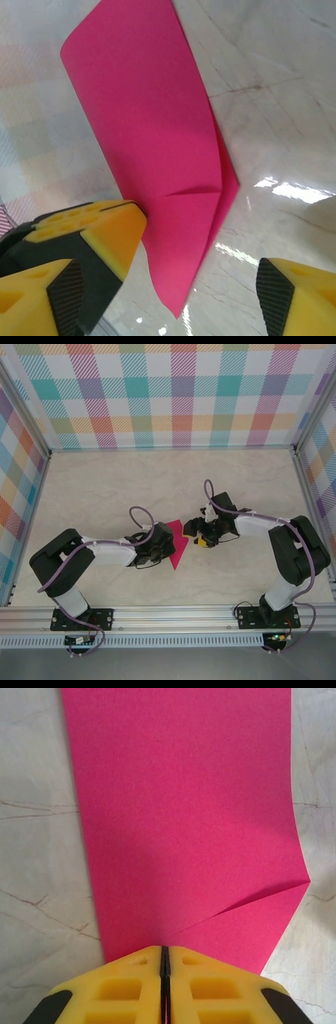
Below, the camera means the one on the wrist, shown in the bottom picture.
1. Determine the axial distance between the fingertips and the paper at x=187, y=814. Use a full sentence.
Counting only the direction the gripper points, the paper at x=187, y=814 is ahead of the jaw tips by 22 mm.
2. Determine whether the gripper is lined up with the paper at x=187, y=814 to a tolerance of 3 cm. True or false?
false
